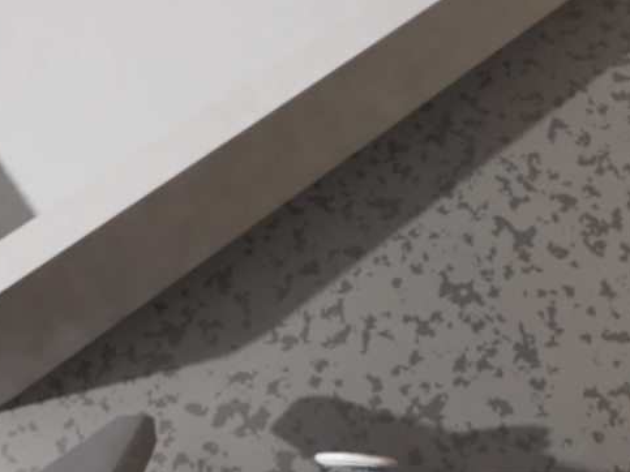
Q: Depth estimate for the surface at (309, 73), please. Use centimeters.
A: The range from the camera to the surface at (309, 73) is 11 centimeters.
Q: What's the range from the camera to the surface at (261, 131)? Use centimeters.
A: Seen from the camera, the surface at (261, 131) lies at a depth of 11 centimeters.
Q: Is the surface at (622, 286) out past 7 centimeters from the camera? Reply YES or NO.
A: YES
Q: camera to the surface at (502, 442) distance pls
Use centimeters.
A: The estimated depth of the surface at (502, 442) from the camera is 12 centimeters.
